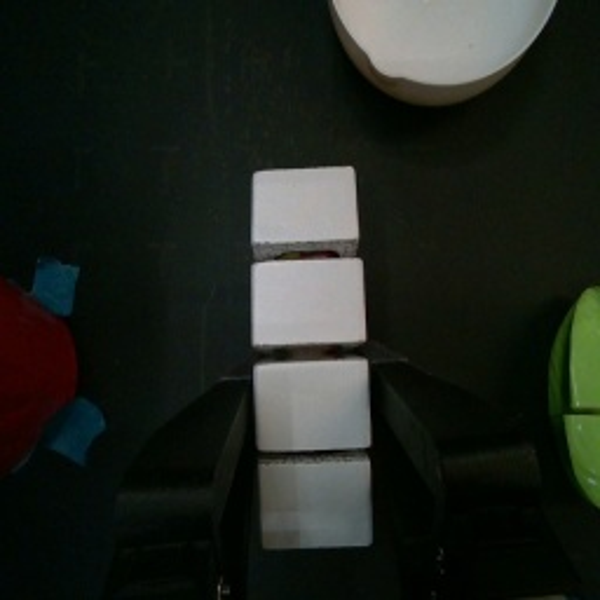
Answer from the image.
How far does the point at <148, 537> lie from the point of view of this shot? Roughly 69 mm.
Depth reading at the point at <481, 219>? Roughly 214 mm.
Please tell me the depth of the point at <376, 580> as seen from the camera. Roughly 194 mm.
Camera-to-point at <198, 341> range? Roughly 215 mm.
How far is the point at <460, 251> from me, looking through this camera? Roughly 213 mm.
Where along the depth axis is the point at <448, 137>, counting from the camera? Roughly 219 mm.
